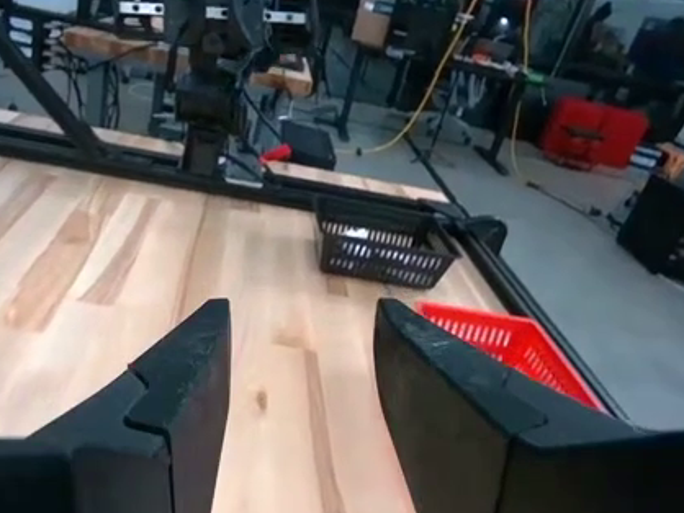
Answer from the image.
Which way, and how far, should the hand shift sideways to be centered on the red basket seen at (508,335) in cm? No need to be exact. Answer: Close to 20cm right.
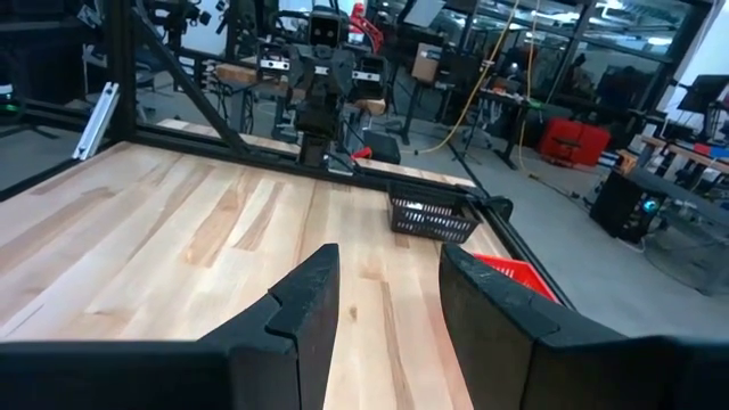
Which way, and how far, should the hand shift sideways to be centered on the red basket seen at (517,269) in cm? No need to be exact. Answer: Close to 19cm right.
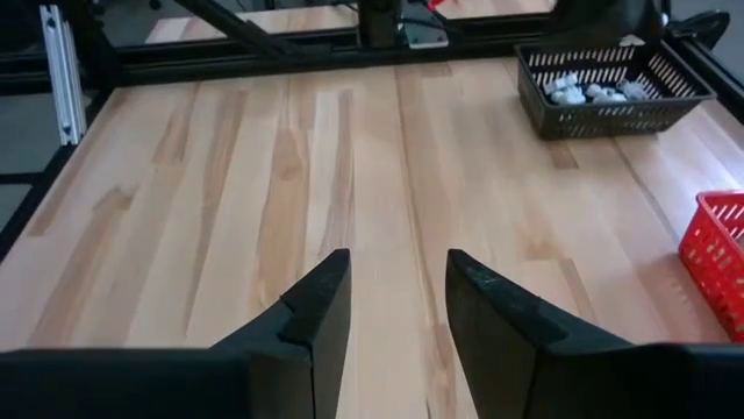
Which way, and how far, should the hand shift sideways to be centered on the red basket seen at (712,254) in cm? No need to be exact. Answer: Close to 23cm right.
